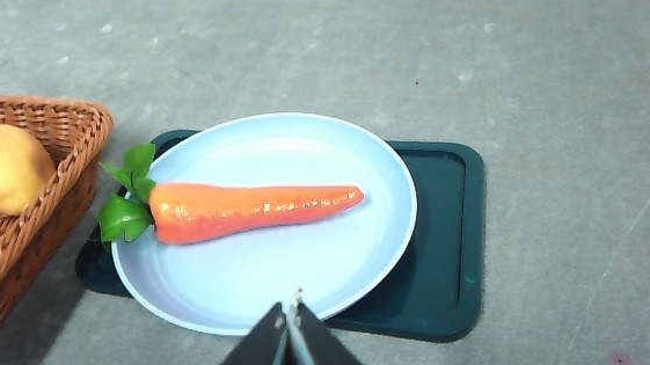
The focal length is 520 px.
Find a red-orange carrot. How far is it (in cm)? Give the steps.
Position in the image: (250, 209)
Endpoints: (151, 213), (340, 213)
Apparent size = 340 - 151 = 189 px
Actual size ≈ 12.2 cm
Distance from the camera = focal length × actual size / apparent size = 520 × 12.2 / 189 = 33.6 cm
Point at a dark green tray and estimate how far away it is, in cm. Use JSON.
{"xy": [447, 253], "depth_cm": 33.0}
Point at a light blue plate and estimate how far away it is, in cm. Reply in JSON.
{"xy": [257, 275], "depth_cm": 33.3}
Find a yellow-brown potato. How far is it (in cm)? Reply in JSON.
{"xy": [0, 168], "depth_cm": 34.9}
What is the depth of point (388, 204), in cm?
34.8
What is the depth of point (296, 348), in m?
0.108
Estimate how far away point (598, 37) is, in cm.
46.5
